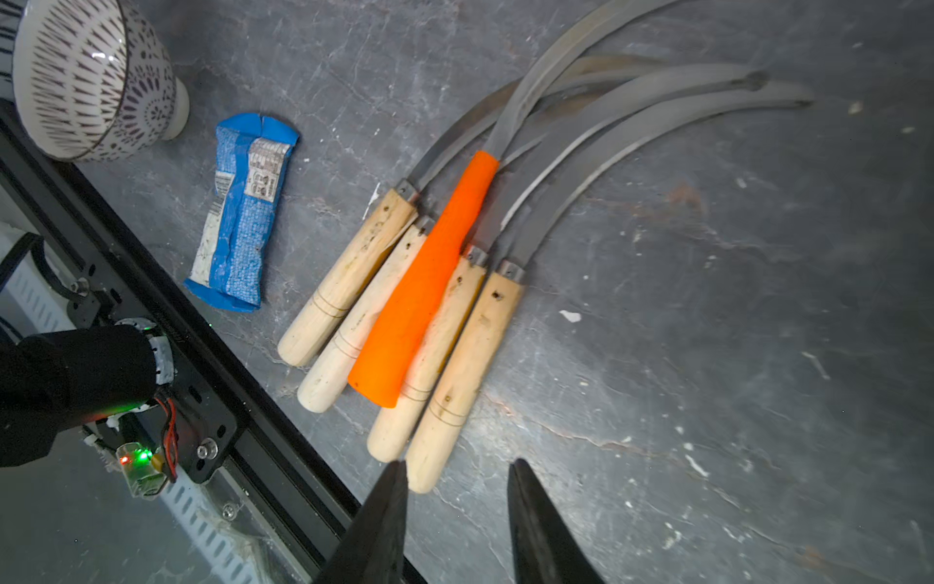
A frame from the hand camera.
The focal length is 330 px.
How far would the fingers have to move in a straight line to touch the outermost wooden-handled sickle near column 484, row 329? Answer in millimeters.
93 millimetres.
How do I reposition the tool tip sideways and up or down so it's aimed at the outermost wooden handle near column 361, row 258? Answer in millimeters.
Left by 61 millimetres, then up by 15 millimetres.
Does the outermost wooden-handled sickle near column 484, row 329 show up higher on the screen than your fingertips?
Yes.
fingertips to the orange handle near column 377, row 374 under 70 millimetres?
No.
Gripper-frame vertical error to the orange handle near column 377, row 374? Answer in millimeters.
Down by 29 millimetres.
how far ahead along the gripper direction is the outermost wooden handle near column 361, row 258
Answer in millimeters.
124 millimetres.
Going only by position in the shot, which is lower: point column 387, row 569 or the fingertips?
Point column 387, row 569.
